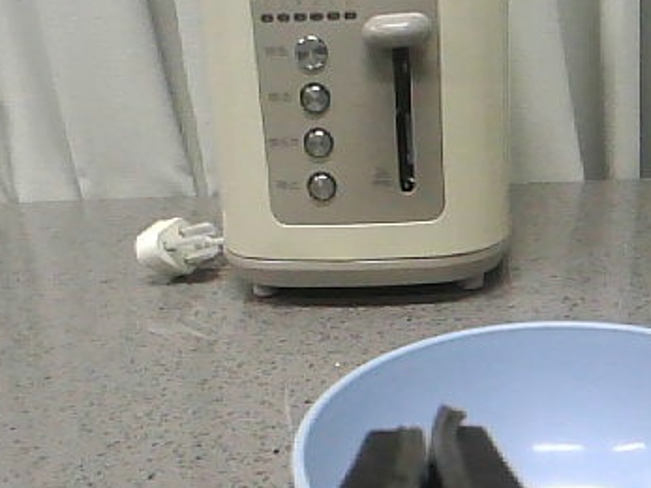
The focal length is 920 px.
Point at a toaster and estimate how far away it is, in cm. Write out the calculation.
Position in the image: (353, 27)
Endpoints: (211, 105), (505, 97)
Size in pixels = √((505 - 211)² + (105 - 97)²) = 294 px
True size ≈ 13.9 cm
Distance = focal length · true size / size in pixels = 920 · 13.9 / 294 = 43.5 cm
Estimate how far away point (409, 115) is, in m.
0.421
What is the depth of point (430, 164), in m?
0.430
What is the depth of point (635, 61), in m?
0.676
